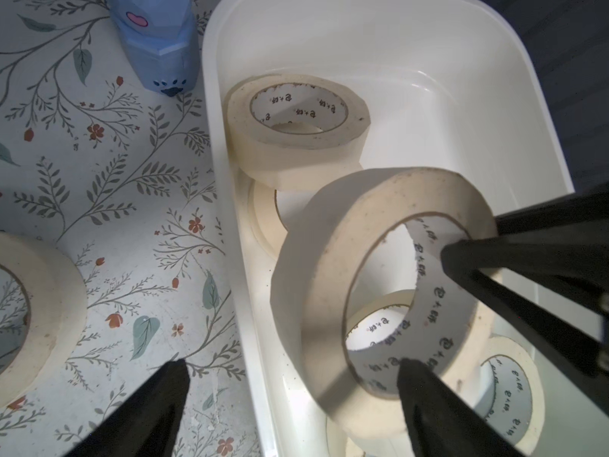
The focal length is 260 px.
Q: Sideways, where's the art tape roll at pixel (47,275) compared to the fingertips? [mm] A rough figure will do.
A: left: 165
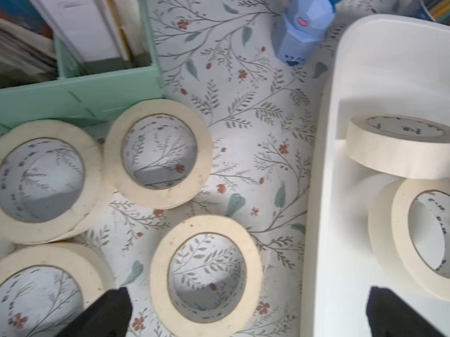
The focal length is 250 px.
Q: Sideways, where's the art tape roll at pixel (412,148) compared to the fingertips? [mm] A rough figure will do.
A: right: 160
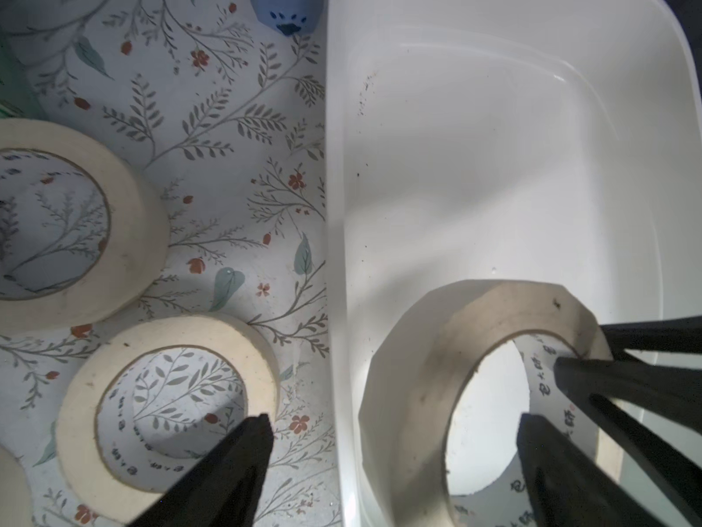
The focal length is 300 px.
Q: Sideways, where's the art tape roll at pixel (64,211) compared to the fingertips? [mm] A rough figure will do.
A: left: 220
